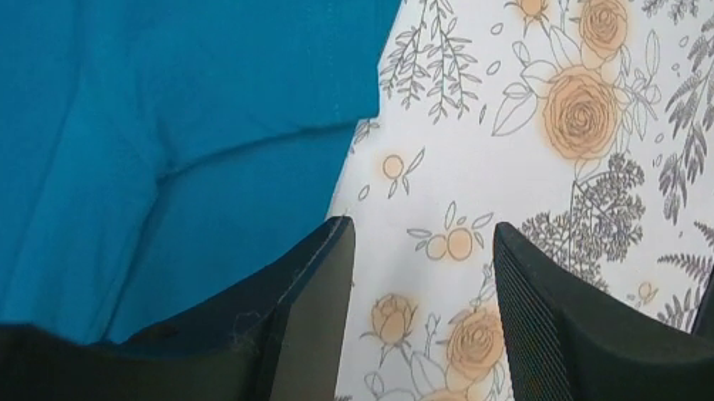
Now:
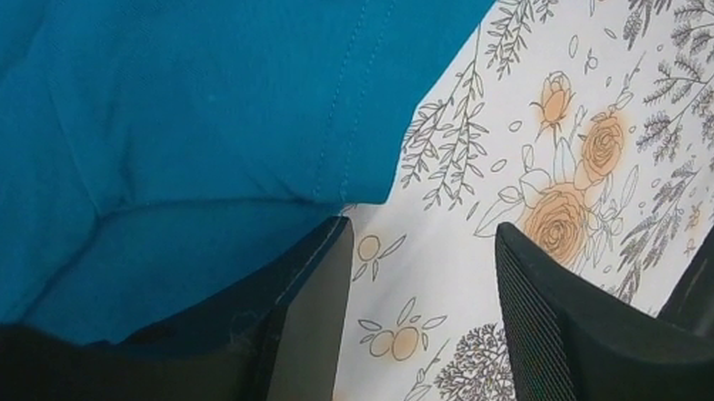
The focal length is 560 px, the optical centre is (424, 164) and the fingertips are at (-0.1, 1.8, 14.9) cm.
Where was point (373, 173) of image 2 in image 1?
[358, 93]
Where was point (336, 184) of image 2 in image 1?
[330, 109]
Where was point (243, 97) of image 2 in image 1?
[234, 65]
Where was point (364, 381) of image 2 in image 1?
[432, 283]
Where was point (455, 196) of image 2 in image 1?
[460, 105]
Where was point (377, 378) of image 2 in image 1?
[444, 279]
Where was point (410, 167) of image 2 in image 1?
[405, 90]
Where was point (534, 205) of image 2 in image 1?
[546, 95]
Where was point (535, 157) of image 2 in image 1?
[530, 51]
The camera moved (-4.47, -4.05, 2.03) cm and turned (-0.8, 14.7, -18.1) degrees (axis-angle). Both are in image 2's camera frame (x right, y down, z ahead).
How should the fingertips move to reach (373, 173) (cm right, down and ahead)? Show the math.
Match in image 1: (358, 93)
Lens distortion: small
Without the rotation = (358, 93) rotated by (0.8, -14.7, 18.1) degrees = (236, 39)
Parallax in x = 236 - 373 = -137 px
Pixels from centre = 236 - 424 = -188 px
Depth = (focal length × move right - pixels from centre × move ahead) / parallax = (560 × (-4.47) - (-188) × 2.03) / (-137) = (-2503.2 - (-381.64)) / (-137) = -2121.56 / (-137) = 15.5 cm
Right of the camera = (x - centre x) × depth / focal length = (373 - 424) × 15.5 / 560 = -1.4 cm
Down from the camera = (y - centre y) × depth / focal length = (173 - 164) × 15.5 / 560 = 0.2 cm
Offset = (right, down, depth) - fingertips = (-1.4, 0.2, 15.5) - (-0.1, 1.8, 14.9) = (-1.3, -1.6, 0.6) cm
Between the fingers? no
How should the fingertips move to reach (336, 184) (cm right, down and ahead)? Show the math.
Match in image 1: (330, 109)
Lens distortion: small
Without the rotation = (330, 109) rotated by (0.8, -14.7, 18.1) degrees = (200, 44)
Parallax in y = 44 - 184 = -140 px
Pixels from centre = 44 - 164 = -120 px
Depth = (focal length × move down - pixels from centre × move ahead) / parallax = (560 × (-4.05) - (-120) × 2.03) / (-140) = (-2268 - (-243.6)) / (-140) = -2024.4 / (-140) = 14.5 cm
Right of the camera = (x - centre x) × depth / focal length = (336 - 424) × 14.5 / 560 = -2.3 cm
Down from the camera = (y - centre y) × depth / focal length = (184 - 164) × 14.5 / 560 = 0.5 cm
Offset = (right, down, depth) - fingertips = (-2.3, 0.5, 14.5) - (-0.1, 1.8, 14.9) = (-2.2, -1.3, -0.4) cm
Between the fingers? maybe
